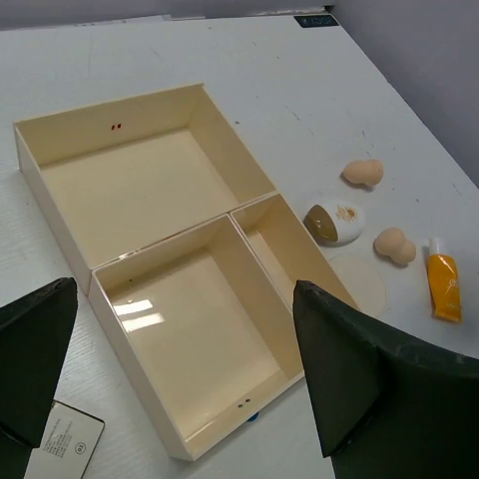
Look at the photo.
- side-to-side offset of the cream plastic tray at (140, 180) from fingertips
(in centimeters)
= 6.4 to the left
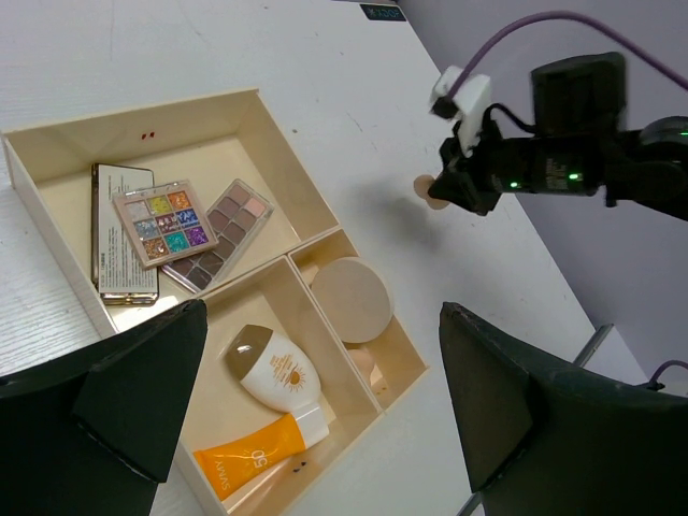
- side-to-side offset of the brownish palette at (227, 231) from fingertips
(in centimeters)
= 10.5 to the left
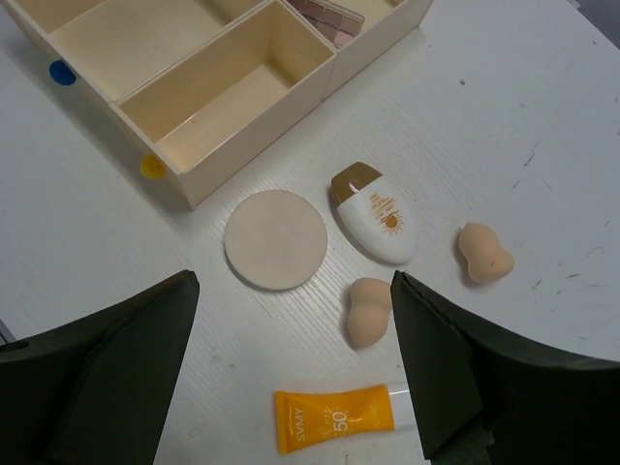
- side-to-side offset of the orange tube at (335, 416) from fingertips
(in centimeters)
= 2.5 to the right
